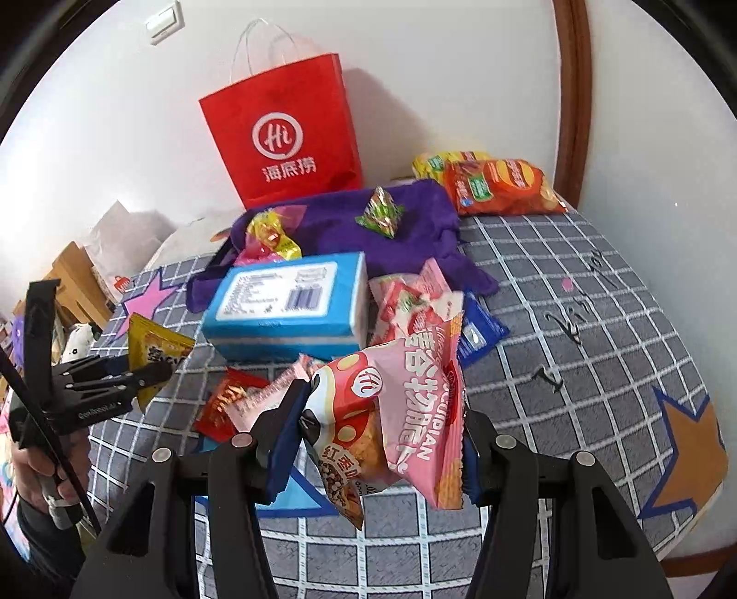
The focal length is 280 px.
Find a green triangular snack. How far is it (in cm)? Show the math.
Location: (383, 214)
Endpoints: (367, 204), (398, 224)
Apparent size = √((398 - 367)² + (224 - 204)²) = 37 px
Physical size ≈ 4.8 cm
Distance = focal length × physical size / apparent size = 280 × 4.8 / 37 = 36.3 cm
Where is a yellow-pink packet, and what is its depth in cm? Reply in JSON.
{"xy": [272, 235], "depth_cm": 34.0}
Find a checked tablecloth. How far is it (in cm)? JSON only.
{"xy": [576, 369], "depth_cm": 20.1}
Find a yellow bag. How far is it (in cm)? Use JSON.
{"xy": [157, 350], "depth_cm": 19.7}
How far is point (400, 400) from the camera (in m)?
0.089
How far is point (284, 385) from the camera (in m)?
0.215
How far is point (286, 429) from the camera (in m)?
0.084
